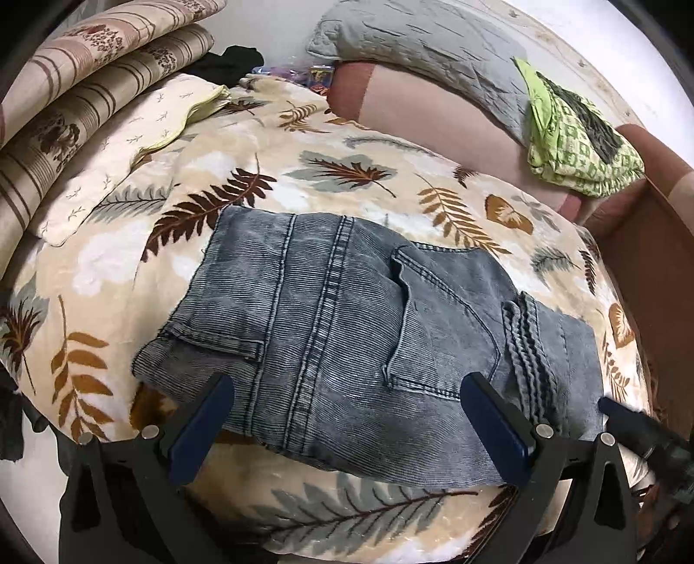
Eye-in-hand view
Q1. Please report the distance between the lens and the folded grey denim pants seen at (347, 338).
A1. 0.158 meters

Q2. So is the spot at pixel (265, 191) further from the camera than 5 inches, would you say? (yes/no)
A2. yes

